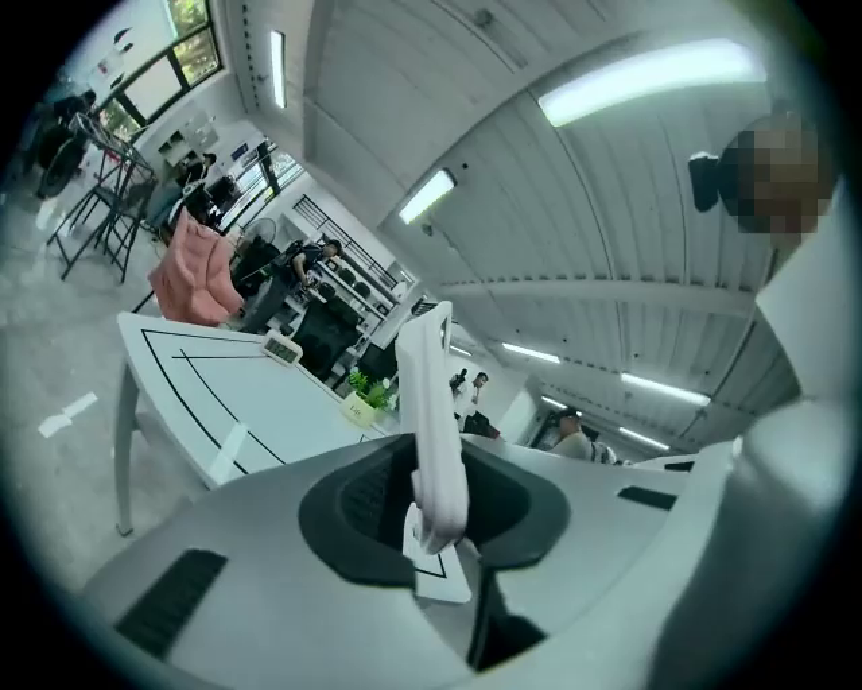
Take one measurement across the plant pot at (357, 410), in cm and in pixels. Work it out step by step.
True size ≈ 12.8 cm
Edge pixels: (344, 398), (373, 423)
Size in the image = √((373 − 344)² + (423 − 398)²) = 38 px
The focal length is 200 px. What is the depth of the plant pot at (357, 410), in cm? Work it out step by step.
Distance from the camera = focal length × true size ÷ size in the image = 200 × 12.8 ÷ 38 = 67.4 cm
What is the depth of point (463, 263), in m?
3.22
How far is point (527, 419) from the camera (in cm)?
515.8
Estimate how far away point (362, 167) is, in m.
2.39
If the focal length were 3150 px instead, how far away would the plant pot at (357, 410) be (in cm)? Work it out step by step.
Distance from the camera = focal length × true size ÷ size in the image = 3150 × 12.8 ÷ 38 = 1061.1 cm
